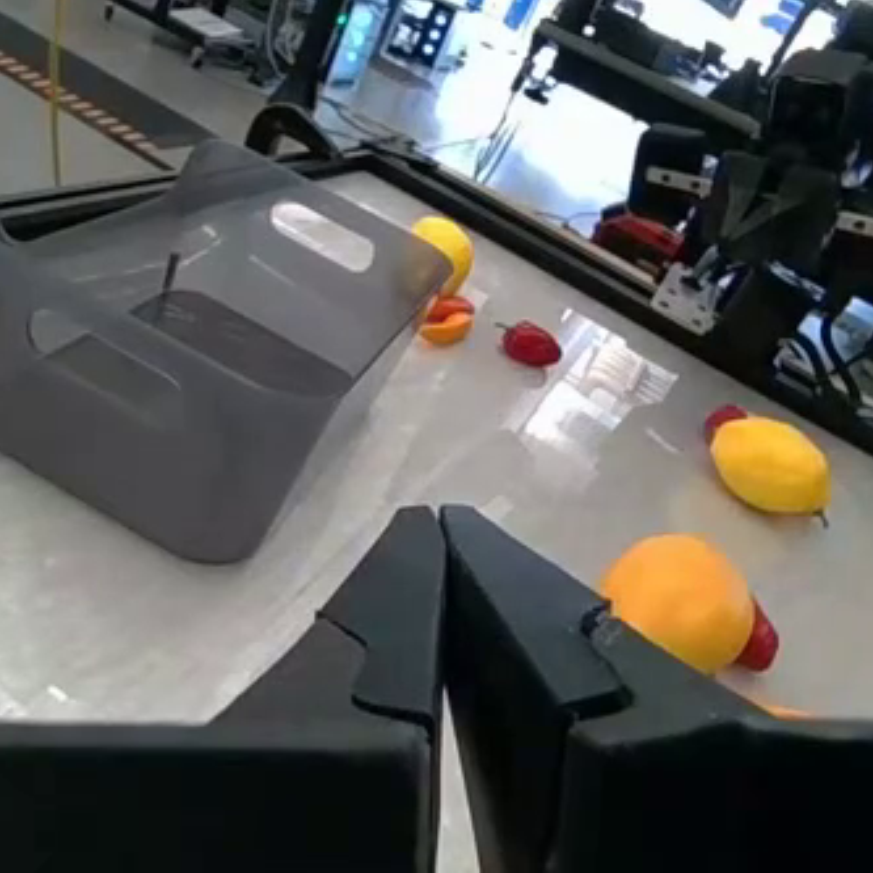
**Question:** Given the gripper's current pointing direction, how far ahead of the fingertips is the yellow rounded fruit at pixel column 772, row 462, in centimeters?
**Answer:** Roughly 35 cm.

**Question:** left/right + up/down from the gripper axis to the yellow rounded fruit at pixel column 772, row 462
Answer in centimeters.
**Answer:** 23 cm to the right / 14 cm down.

